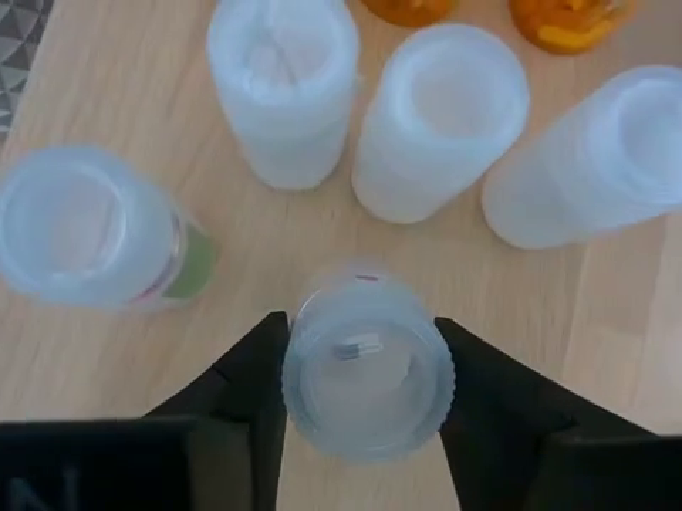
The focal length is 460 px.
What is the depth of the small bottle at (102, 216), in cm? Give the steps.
Real size ≈ 3.0 cm
Opposite edges: (94, 305), (109, 154)
Apparent size = √((109 − 94)² + (305 − 154)²) = 152 px
Distance = focal length × real size ÷ apparent size = 460 × 3.0 ÷ 152 = 9.1 cm
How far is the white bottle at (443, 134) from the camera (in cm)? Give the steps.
Real size ≈ 3.0 cm
Opposite edges: (383, 74), (481, 172)
Apparent size = √((481 − 383)² + (172 − 74)²) = 139 px
Distance = focal length × real size ÷ apparent size = 460 × 3.0 ÷ 139 = 9.9 cm
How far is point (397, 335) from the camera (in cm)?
8.4
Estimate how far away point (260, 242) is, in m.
0.145
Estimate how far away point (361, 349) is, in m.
0.084
